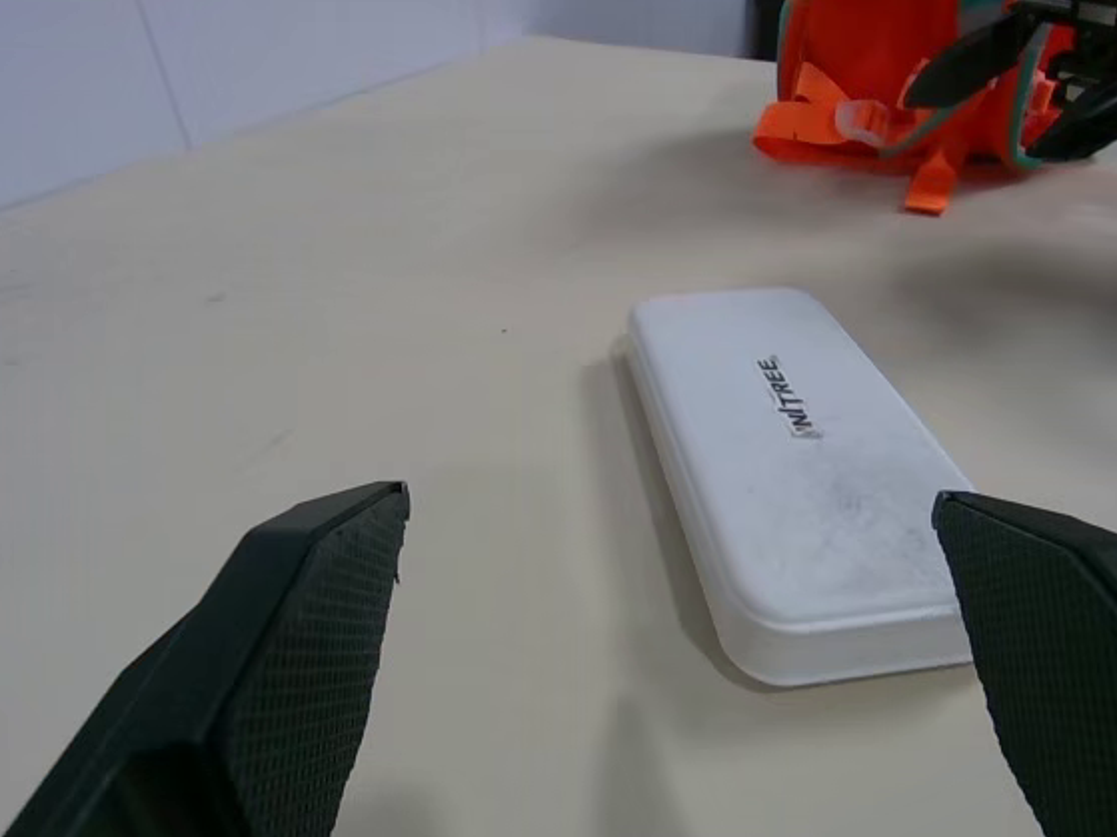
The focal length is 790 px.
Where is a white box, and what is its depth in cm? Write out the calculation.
Location: (810, 462)
Opposite edges: (682, 524), (936, 439)
Apparent size = sqrt((936 - 682)^2 + (524 - 439)^2) = 268 px
Physical size ≈ 8.2 cm
Depth = focal length * physical size / apparent size = 790 * 8.2 / 268 = 24.2 cm
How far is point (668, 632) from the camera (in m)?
0.227
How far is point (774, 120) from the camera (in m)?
0.538
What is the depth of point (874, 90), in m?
0.519
